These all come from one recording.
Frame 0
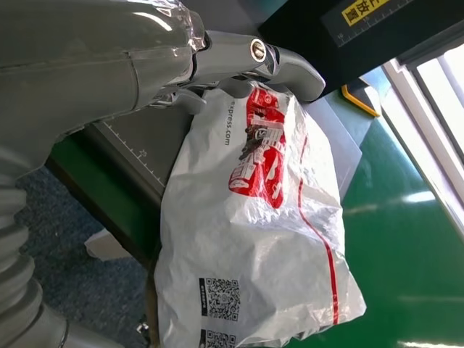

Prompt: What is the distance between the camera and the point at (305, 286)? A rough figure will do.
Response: 23 cm

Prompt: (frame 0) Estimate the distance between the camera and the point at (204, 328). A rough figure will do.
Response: 24 cm

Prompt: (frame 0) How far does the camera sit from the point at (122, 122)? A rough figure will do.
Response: 28 cm

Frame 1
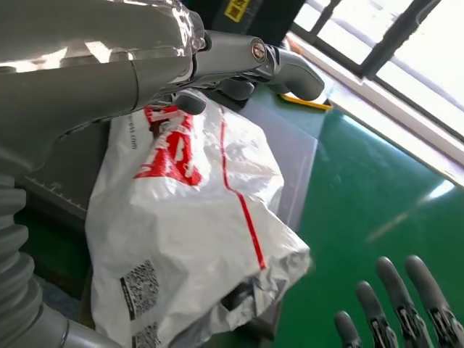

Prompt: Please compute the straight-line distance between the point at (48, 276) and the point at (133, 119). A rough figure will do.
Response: 15 cm

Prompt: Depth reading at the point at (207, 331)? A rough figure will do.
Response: 20 cm

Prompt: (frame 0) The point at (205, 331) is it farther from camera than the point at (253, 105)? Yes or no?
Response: no

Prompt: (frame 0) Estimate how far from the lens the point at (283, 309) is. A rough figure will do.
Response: 22 cm

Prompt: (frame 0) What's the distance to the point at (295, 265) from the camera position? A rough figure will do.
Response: 23 cm

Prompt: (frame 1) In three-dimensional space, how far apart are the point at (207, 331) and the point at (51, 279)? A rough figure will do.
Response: 14 cm

